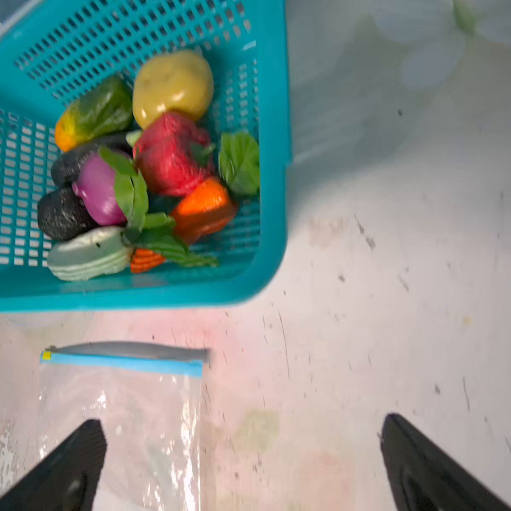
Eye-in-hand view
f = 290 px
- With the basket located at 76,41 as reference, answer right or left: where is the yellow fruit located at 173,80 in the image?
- right
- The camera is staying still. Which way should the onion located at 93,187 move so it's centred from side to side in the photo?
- right
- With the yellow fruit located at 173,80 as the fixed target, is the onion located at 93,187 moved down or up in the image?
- up
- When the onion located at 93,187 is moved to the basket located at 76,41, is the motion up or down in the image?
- up
